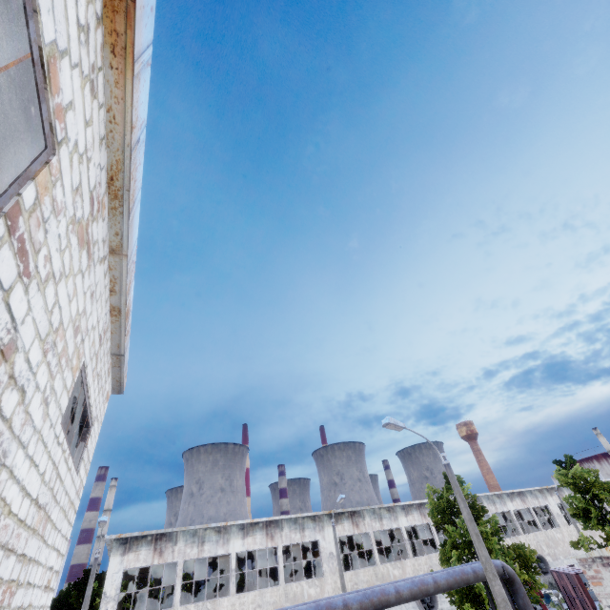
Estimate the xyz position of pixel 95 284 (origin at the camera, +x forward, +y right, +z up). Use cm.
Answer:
(489, -336, 33)

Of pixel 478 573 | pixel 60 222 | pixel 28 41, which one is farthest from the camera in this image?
pixel 478 573

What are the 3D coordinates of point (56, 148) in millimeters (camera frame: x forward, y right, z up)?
(2705, -2202, 1391)

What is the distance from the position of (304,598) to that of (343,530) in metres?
6.32

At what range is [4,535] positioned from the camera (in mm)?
3127

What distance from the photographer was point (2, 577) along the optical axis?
328 cm

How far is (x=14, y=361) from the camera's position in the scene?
2.66 meters

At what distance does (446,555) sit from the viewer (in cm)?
1583

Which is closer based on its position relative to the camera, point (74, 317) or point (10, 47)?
point (10, 47)

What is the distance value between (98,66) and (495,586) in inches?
603

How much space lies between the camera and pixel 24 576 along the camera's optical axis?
4.02 meters

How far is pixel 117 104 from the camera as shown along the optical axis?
12.4 feet

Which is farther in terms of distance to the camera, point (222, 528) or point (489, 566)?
point (222, 528)

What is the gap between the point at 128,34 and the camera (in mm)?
3324

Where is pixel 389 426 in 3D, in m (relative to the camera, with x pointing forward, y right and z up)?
(11.86, 3.28, -4.73)

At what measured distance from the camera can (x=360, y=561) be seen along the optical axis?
50.1 meters

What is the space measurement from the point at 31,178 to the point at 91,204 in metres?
1.68

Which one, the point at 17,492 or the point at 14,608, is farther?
the point at 14,608

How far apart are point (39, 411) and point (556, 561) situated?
5635 centimetres

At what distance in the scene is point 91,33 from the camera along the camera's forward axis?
9.84 feet

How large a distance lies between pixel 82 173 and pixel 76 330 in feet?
7.10

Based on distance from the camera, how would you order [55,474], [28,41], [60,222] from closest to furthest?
[28,41] < [60,222] < [55,474]

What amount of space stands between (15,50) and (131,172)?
2.35 metres
